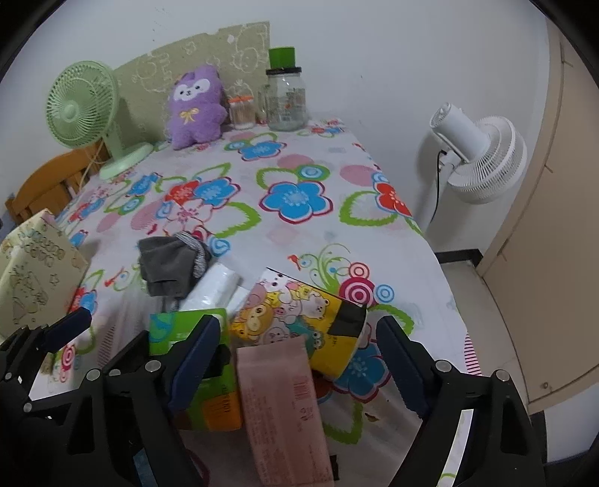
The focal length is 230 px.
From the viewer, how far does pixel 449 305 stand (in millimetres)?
153

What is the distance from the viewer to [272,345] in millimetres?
118

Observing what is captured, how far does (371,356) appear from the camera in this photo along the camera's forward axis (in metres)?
0.134

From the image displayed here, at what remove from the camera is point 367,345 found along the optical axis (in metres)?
0.139

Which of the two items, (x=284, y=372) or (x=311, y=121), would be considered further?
(x=311, y=121)

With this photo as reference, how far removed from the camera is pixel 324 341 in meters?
0.120

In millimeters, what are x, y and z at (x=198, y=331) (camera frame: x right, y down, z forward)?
(-44, 34, 93)

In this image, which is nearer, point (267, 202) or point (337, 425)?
point (337, 425)

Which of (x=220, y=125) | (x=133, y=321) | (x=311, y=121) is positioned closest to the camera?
(x=133, y=321)

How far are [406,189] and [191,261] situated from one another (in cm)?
75.6

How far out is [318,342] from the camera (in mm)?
119

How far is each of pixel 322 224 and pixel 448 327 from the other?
14.7 centimetres

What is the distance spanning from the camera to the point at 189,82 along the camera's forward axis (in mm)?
375

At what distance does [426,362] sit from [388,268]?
0.118m

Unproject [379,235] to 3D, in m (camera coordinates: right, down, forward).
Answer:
(0.077, -0.021, 0.209)

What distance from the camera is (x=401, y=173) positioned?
0.670 m

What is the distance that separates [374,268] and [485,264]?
1234 millimetres

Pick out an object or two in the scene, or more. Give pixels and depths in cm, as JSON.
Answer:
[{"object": "pink packet", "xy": [281, 404], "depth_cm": 9.9}, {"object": "cartoon-print pack", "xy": [299, 314], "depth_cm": 13.1}, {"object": "green pack", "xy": [172, 329], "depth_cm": 11.8}, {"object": "grey pouch", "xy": [170, 262], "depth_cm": 15.4}, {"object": "white floor fan", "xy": [476, 157], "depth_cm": 41.5}]
